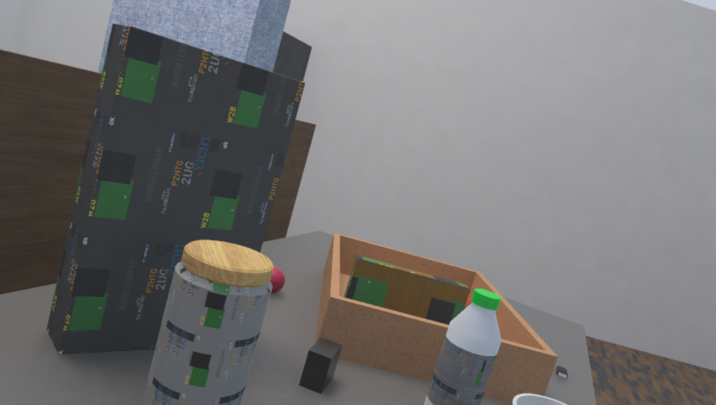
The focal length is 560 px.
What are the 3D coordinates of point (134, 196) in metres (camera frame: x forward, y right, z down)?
(0.537, -0.214, -0.006)

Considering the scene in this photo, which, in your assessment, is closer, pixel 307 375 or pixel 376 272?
pixel 307 375

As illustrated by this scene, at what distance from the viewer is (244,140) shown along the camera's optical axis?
23.32 inches

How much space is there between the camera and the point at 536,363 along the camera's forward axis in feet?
2.34

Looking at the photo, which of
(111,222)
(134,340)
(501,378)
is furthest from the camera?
(501,378)

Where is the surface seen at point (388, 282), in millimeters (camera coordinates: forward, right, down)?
(796, 44, 113)

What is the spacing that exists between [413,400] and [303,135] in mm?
873

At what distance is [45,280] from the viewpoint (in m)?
0.79

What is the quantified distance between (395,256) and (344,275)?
10.4cm

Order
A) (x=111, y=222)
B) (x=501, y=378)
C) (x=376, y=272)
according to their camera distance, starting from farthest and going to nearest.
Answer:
(x=376, y=272) → (x=501, y=378) → (x=111, y=222)

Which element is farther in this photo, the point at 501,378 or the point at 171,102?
the point at 501,378

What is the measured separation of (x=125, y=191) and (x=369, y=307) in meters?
0.32

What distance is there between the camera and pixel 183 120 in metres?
0.55

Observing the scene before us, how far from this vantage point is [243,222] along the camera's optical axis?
2.034ft

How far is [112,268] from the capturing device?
543mm

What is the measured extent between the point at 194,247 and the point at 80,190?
16.3 centimetres

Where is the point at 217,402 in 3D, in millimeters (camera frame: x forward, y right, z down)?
(457, -115, 163)

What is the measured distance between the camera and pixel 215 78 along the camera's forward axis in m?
0.55

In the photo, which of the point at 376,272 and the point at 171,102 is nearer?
the point at 171,102

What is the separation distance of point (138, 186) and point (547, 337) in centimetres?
82.6

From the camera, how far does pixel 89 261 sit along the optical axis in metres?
0.53

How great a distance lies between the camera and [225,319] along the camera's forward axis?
1.449 feet

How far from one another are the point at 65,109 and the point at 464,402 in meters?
0.62
